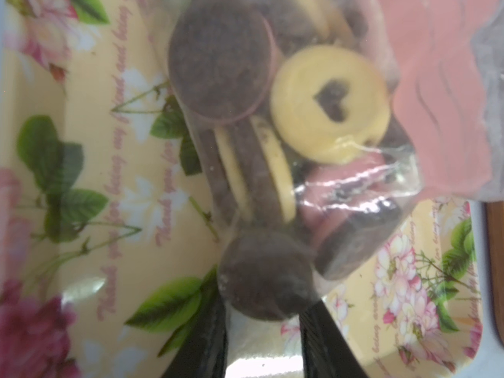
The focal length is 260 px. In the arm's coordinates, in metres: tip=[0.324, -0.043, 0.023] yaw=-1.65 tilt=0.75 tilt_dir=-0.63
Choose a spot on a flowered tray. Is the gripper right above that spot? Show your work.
Flowered tray: pixel (105, 237)
Going straight down, the gripper lands at: (256, 292)
Gap right in the picture ≈ -0.053 m
Gap up in the picture ≈ 0.023 m
Picture right, in the arm's axes = (cos(yaw), sin(yaw)) = (cos(-1.65), sin(-1.65)) = (-0.079, -0.997)
Picture up, in the arm's axes = (-sin(yaw), cos(yaw)) = (0.997, -0.079)
Move = gap right · picture right + gap up · picture up = -0.053 · (-0.079, -0.997) + 0.023 · (0.997, -0.079) = (0.027, 0.051) m
Goal = tip + move = (0.324, -0.043) + (0.027, 0.051) = (0.351, 0.008) m
Distance to move = √(0.027² + 0.051²) = 0.058 m
Lined up (within 0.02 m)? 0.058 ≥ 0.02, so no
